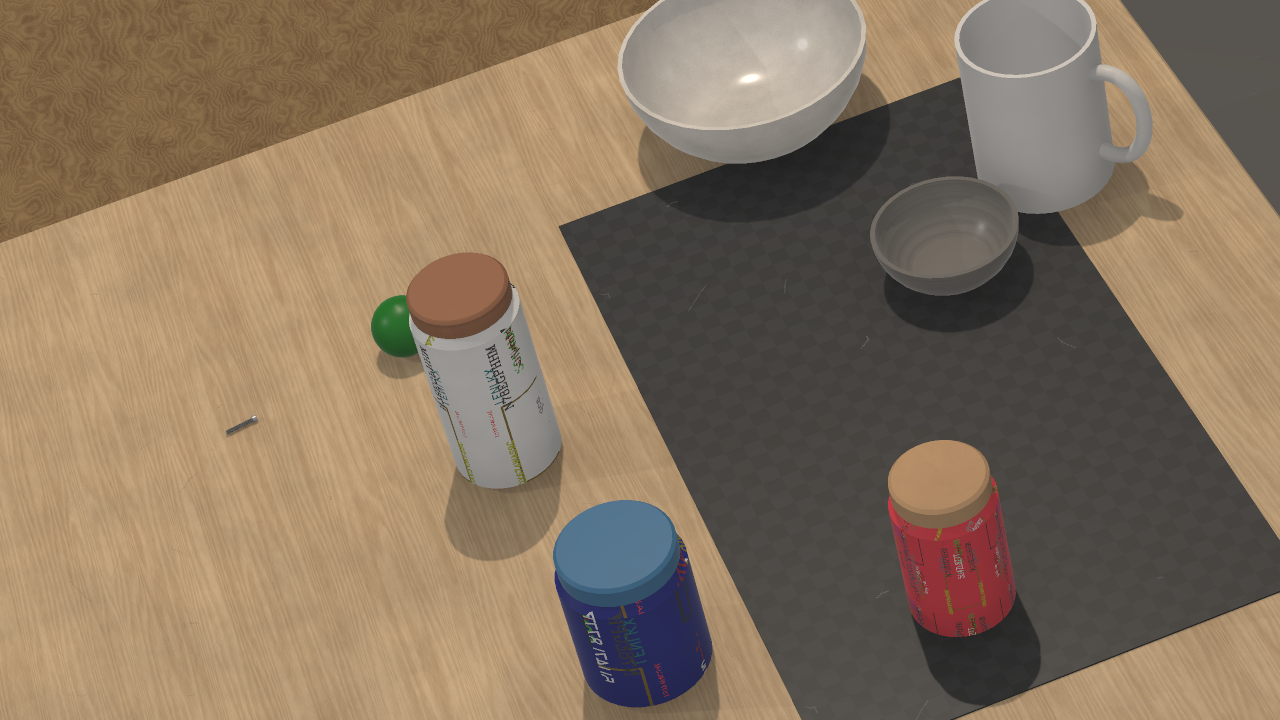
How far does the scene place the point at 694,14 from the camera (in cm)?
232.8

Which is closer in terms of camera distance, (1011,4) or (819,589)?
(819,589)

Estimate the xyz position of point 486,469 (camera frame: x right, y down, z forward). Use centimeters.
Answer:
(-9.3, 6.6, 208.9)

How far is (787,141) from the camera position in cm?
222.3

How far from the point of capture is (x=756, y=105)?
7.584 ft

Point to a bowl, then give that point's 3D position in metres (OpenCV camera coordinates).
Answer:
(742,73), at (0.069, -0.194, 2.334)

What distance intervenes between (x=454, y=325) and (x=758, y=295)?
255 mm

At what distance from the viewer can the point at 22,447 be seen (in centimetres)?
222.0

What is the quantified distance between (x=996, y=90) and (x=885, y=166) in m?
0.144

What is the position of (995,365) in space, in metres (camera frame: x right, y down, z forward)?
(0.216, 0.003, 2.098)

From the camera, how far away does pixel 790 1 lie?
91.38 inches

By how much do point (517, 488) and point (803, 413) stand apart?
18.0cm

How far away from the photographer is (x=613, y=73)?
2.374 meters

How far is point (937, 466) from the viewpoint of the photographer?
6.230 ft

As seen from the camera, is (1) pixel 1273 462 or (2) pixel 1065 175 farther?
(2) pixel 1065 175

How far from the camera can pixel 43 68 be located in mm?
2448

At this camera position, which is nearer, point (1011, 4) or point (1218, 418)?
point (1218, 418)

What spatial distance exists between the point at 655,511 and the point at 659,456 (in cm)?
17.7
